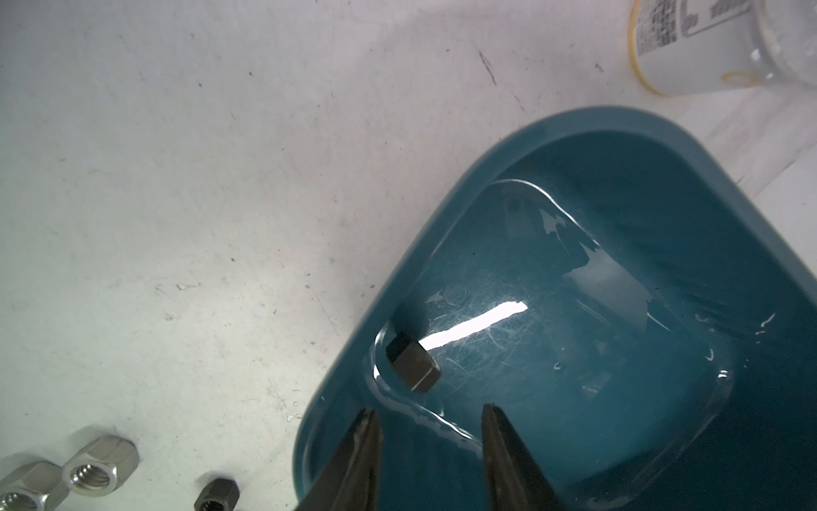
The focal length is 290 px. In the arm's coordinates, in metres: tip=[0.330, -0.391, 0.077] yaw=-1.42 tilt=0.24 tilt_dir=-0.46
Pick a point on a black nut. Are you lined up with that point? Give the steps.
Black nut: pixel (219, 494)
Going straight down, the gripper lands at: (407, 350)
Gap right in the picture ≈ -0.104 m
Gap up in the picture ≈ -0.083 m
Picture right, in the arm's axes = (cos(yaw), sin(yaw)) = (cos(-1.42), sin(-1.42)) = (0.150, -0.989)
Picture up, in the arm's axes = (-sin(yaw), cos(yaw)) = (0.989, 0.150)
Move = gap right * picture right + gap up * picture up = -0.104 * (0.150, -0.989) + (-0.083) * (0.989, 0.150) = (-0.098, 0.090) m
Goal = tip + move = (0.330, -0.391) + (-0.098, 0.090) = (0.232, -0.301) m
Length of the move = sqrt((-0.098)^2 + 0.090^2) = 0.133 m
Lined up (within 0.02 m)? 0.133 >= 0.02, so no
